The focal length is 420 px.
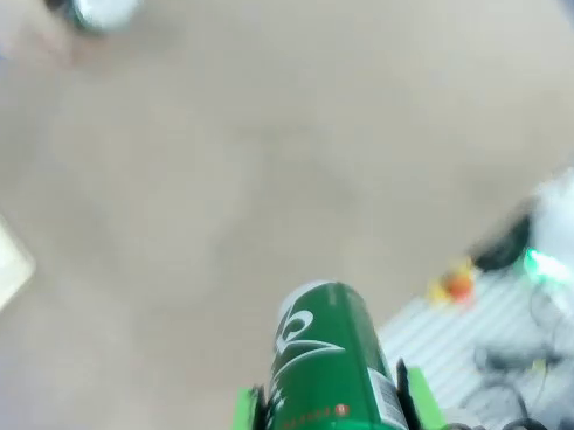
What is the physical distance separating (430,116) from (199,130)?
0.998ft

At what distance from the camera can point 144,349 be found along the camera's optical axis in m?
0.484

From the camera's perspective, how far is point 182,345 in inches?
19.49

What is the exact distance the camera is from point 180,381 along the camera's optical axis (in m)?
0.499

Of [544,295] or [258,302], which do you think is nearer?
[258,302]

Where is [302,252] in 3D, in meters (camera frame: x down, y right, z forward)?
(0.046, 0.019, 0.518)

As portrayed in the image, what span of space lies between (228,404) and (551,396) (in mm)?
638

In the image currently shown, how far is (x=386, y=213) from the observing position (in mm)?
539

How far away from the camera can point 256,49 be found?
1.584 ft

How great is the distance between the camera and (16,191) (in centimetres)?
43.2

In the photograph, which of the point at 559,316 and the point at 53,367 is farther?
the point at 559,316

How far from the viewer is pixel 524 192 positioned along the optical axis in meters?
0.564

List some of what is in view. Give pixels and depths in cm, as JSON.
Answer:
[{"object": "green can", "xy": [329, 354], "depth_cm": 12.8}]

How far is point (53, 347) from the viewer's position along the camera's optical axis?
457 millimetres

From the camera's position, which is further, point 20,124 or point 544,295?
point 544,295

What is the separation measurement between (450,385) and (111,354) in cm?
57.0

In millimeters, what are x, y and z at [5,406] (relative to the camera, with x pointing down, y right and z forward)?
(250, -390, 445)

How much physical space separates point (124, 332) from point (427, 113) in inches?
18.92
